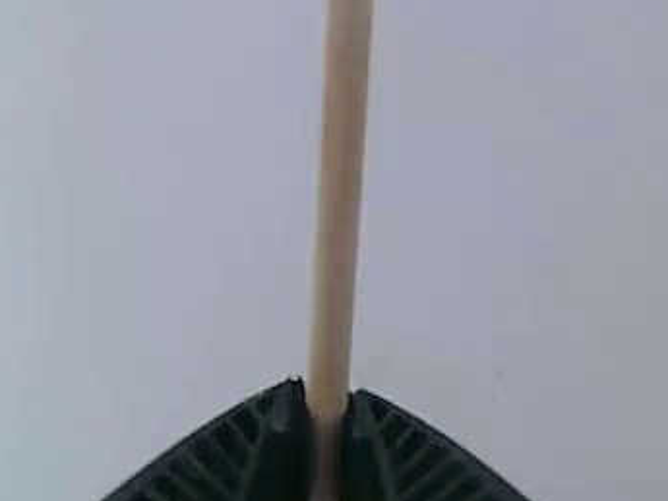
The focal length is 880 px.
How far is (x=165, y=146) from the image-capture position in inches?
18.13

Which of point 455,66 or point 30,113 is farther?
point 30,113

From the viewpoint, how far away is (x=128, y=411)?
0.504m

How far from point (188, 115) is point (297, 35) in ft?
0.244

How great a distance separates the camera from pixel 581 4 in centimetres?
34.8

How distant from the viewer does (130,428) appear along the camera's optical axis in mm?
506

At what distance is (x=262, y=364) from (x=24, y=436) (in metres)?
0.183

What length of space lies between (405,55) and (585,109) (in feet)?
0.277

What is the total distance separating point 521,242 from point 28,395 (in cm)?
32.3

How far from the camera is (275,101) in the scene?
426 millimetres

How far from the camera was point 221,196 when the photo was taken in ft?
1.475

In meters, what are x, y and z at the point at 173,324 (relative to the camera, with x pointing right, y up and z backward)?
(-0.087, -0.040, -0.479)

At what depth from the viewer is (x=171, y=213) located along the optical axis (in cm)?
46.7

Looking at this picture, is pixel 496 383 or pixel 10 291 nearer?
pixel 496 383

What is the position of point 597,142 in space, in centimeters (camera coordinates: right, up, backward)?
(10.8, 4.4, -35.6)

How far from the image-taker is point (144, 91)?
1.512 ft

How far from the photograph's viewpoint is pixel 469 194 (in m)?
0.386

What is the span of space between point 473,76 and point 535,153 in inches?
1.68

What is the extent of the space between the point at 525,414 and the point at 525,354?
2.8cm

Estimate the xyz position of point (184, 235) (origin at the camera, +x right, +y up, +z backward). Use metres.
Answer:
(-0.078, 0.008, -0.465)

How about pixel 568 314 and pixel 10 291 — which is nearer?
pixel 568 314
